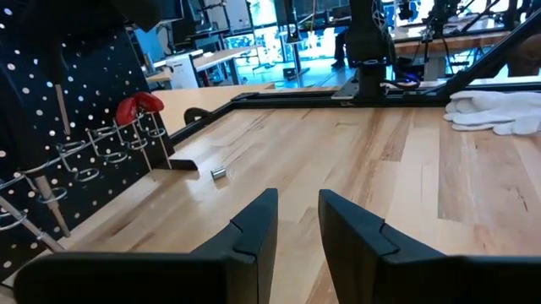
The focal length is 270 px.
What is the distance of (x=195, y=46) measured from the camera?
409.9cm

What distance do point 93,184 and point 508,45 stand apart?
26.65 inches

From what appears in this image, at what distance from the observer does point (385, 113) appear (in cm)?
54.8

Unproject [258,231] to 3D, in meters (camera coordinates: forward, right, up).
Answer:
(0.070, -0.004, -0.020)

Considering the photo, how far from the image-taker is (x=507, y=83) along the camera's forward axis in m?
0.523

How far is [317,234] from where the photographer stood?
0.948 ft

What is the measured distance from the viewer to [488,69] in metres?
0.478

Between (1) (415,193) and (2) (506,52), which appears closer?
(1) (415,193)

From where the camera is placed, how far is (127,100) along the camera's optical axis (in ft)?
1.173

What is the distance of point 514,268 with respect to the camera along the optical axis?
0.035 meters

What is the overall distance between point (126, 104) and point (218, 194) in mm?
171

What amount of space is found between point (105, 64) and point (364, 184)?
38.7 centimetres

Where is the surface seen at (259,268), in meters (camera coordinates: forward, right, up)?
(0.061, -0.003, -0.026)

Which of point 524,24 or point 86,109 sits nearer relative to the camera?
point 86,109

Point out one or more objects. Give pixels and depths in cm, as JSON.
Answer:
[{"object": "table", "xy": [355, 160], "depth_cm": 40.8}]

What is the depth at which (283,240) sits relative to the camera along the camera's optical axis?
0.953 feet

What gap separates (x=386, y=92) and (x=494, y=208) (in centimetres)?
37.5

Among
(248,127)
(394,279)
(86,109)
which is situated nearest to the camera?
(394,279)
